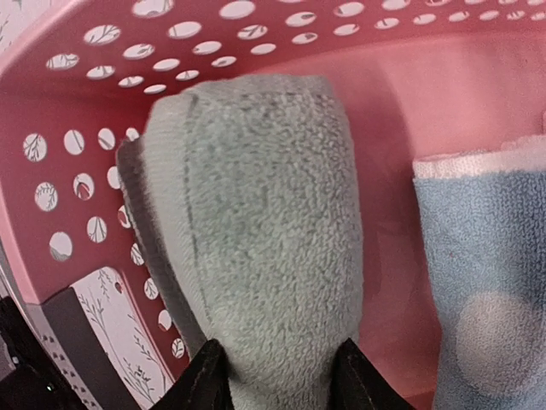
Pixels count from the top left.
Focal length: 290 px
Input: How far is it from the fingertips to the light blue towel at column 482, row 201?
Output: 8.4 centimeters.
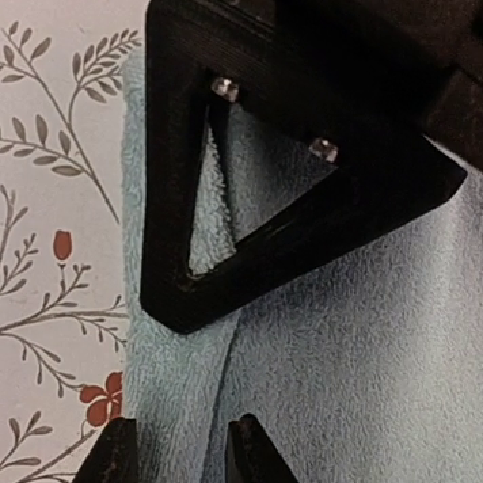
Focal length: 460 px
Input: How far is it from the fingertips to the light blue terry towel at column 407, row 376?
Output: 8.2 centimeters.
